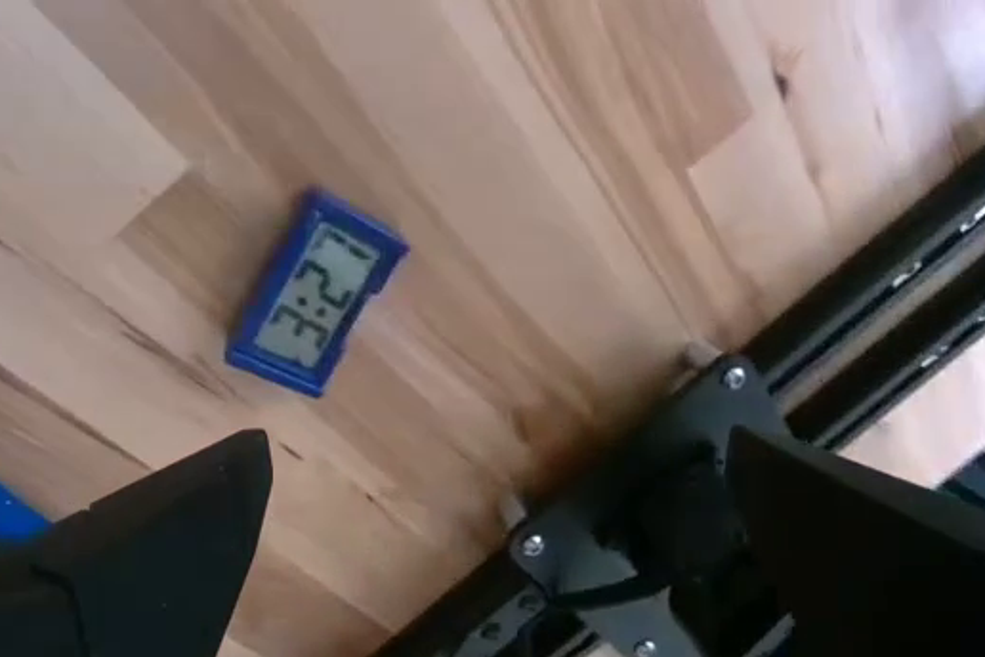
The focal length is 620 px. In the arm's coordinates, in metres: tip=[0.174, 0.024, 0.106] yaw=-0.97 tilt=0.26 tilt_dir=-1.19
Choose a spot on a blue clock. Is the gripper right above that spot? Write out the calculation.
Blue clock: at (340, 251)
Where the gripper would land: (397, 258)
Gap right in the image ≈ -0.019 m
Gap up in the image ≈ 0.004 m
Image right, in the arm's axes = (cos(yaw), sin(yaw)) = (cos(-0.97), sin(-0.97)) = (0.565, -0.825)
Image up, in the arm's axes = (-sin(yaw), cos(yaw)) = (0.825, 0.565)
Move = gap right * image right + gap up * image up = -0.019 * (0.565, -0.825) + 0.004 * (0.825, 0.565) = (-0.007, 0.018) m
Goal = tip + move = (0.174, 0.024) + (-0.007, 0.018) = (0.167, 0.042) m
Length of the move = sqrt((-0.007)^2 + 0.018^2) = 0.019 m
Lined up (within 0.02 m)? 0.019 < 0.02, so yes
